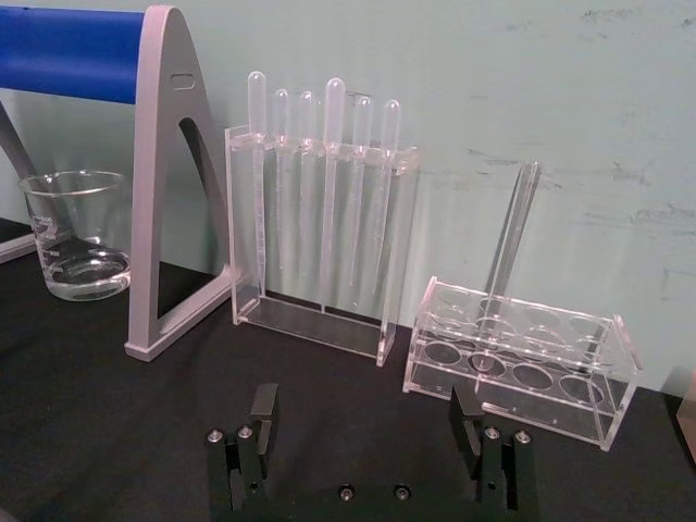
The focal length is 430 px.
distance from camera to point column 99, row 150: 20.2 inches
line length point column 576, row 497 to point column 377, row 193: 10.9 inches
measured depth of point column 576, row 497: 10.8 inches
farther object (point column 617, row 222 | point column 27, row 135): Point column 27, row 135
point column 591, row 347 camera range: 14.8 inches
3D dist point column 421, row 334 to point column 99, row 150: 17.1 inches
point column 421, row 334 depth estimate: 16.0 inches
